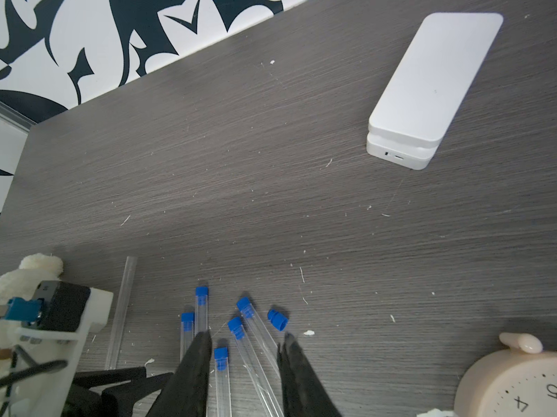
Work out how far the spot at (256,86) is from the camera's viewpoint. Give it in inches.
15.6 inches

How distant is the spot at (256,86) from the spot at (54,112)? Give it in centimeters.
62.5 centimeters

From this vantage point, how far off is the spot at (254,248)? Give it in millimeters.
299 millimeters

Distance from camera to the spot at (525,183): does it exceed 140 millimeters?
Yes

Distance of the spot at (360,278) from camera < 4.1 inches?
No

